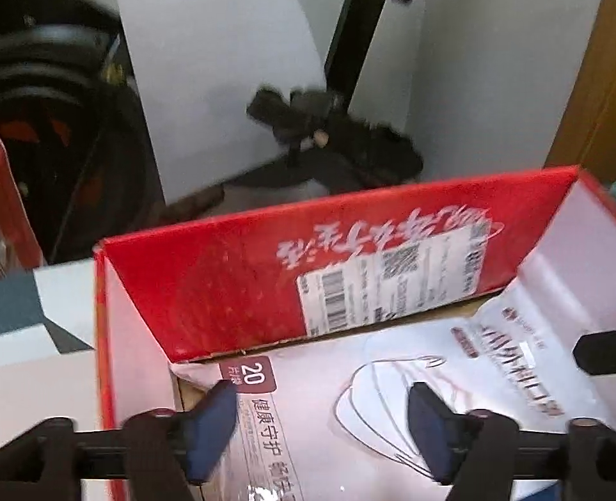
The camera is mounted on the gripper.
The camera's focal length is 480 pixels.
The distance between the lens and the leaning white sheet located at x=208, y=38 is 69 cm.
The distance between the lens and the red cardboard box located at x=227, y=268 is 26 cm.
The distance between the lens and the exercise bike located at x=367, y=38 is 79 cm.
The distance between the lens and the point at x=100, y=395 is 18 cm.
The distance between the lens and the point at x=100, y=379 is 18 cm.
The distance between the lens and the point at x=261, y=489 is 21 cm.
